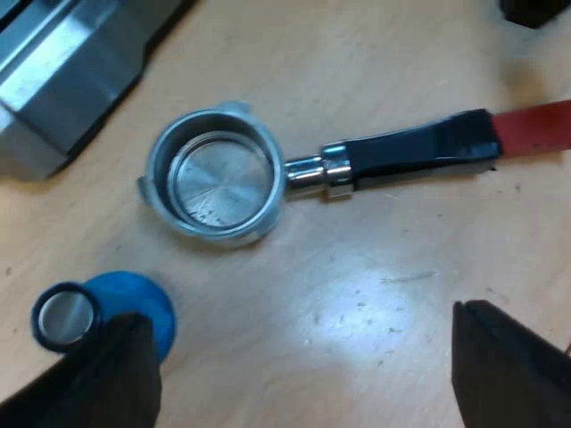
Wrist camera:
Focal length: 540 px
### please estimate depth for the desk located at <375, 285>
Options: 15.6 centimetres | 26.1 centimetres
26.1 centimetres

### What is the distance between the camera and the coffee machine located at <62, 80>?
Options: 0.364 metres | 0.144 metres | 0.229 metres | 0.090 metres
0.229 metres

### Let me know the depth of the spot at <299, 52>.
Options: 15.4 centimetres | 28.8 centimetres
28.8 centimetres

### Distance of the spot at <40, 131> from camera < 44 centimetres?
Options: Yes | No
Yes

